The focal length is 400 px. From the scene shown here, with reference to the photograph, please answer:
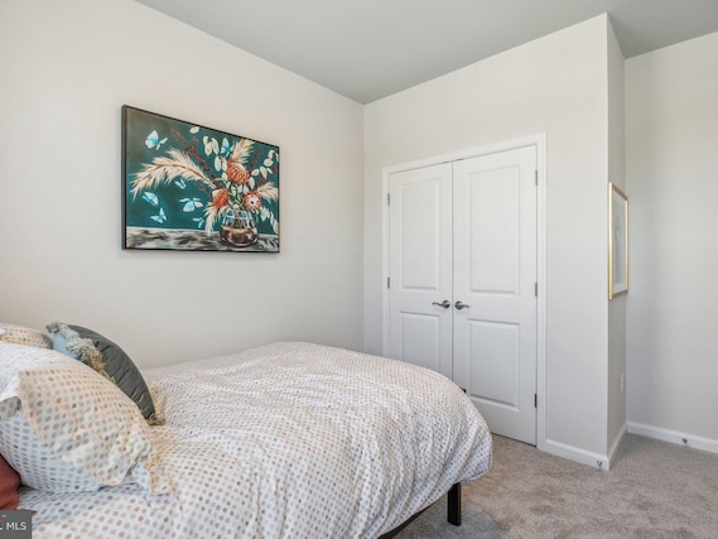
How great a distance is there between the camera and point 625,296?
2937 millimetres

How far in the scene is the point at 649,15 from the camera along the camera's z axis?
8.09 feet

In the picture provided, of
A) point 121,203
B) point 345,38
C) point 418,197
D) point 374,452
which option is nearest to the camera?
point 374,452

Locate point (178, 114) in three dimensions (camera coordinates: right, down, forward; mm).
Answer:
(-1091, -936, 2379)

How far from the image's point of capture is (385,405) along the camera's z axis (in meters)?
1.53

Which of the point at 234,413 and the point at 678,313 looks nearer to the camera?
the point at 234,413

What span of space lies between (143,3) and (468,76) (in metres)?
2.21

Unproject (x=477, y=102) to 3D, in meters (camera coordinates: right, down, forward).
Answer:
(0.88, -1.24, 3.00)

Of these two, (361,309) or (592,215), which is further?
(361,309)

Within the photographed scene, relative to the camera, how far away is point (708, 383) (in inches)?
107

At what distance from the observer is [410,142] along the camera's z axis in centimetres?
339

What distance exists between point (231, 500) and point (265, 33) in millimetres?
2627

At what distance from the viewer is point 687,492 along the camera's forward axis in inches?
85.5

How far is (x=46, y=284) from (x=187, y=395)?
3.18 ft

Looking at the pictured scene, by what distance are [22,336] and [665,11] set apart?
3.68 metres

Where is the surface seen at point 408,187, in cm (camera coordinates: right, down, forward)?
(41, -70, 341)

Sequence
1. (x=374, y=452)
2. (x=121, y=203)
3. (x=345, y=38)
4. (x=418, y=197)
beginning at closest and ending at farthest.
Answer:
1. (x=374, y=452)
2. (x=121, y=203)
3. (x=345, y=38)
4. (x=418, y=197)

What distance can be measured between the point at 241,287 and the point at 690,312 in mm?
3064

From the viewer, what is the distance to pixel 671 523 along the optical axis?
190 centimetres

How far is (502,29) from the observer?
258 centimetres

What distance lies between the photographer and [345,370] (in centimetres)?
197

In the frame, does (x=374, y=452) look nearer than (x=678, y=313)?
Yes

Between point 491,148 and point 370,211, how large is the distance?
46.8 inches
